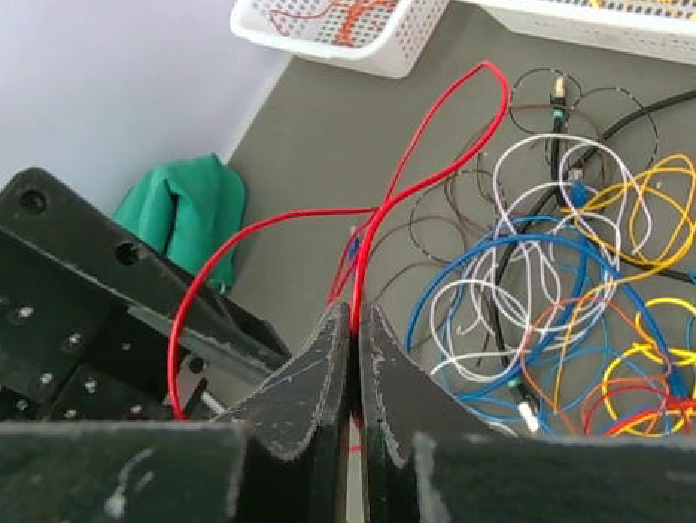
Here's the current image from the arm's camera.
Which one is less deep in the scene, the spot at pixel (494,26) or the spot at pixel (674,324)?
the spot at pixel (674,324)
Need the camera-distance difference: the spot at pixel (185,137) minus the spot at pixel (373,179).
approximately 168 millimetres
The spot at pixel (182,507) — depth?
approximately 32 millimetres
Find the distance between the spot at pixel (400,134) and the camera.
approximately 661 millimetres
Is the camera more than 20 millimetres away from the spot at pixel (203,479)? (Y/N)
Y
Give the 3D distance separating the spot at pixel (182,507) and the spot at pixel (674,324).
approximately 499 millimetres
